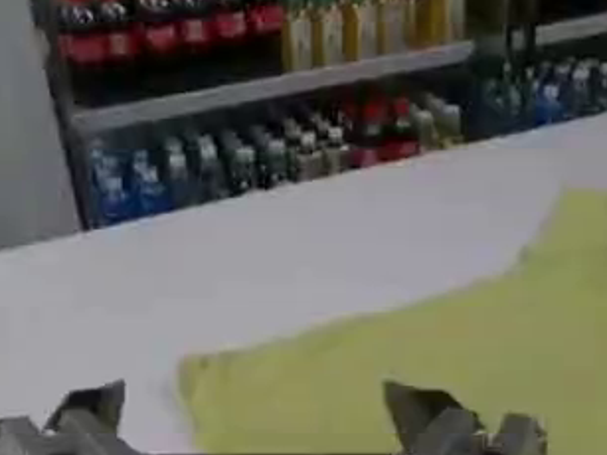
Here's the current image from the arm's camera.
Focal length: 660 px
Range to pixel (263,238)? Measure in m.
0.574
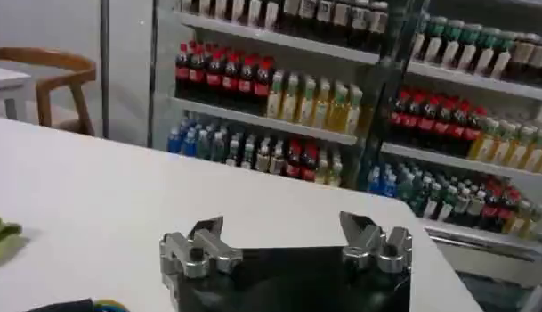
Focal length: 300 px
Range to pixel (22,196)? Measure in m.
0.428
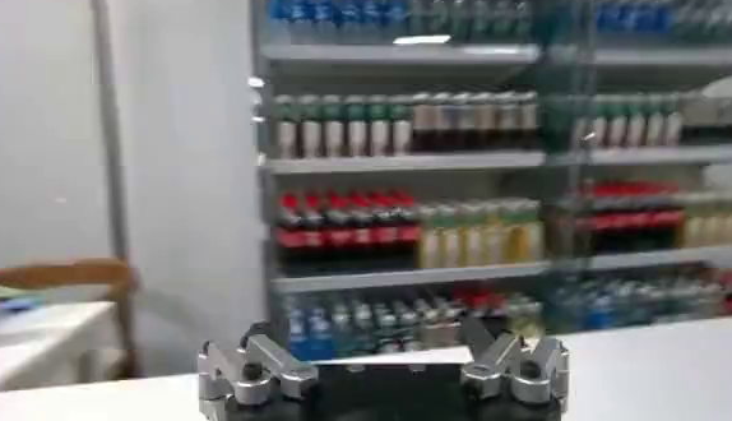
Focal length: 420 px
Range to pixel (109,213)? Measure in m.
1.699
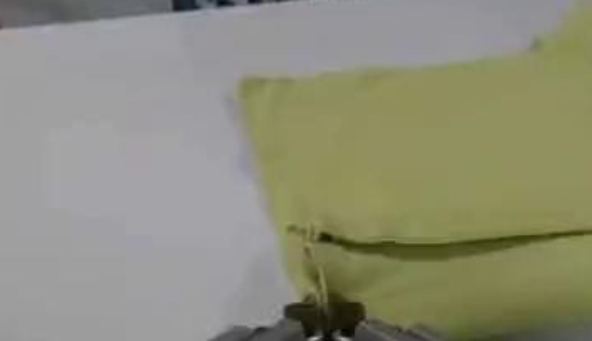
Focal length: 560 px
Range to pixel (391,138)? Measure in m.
0.372
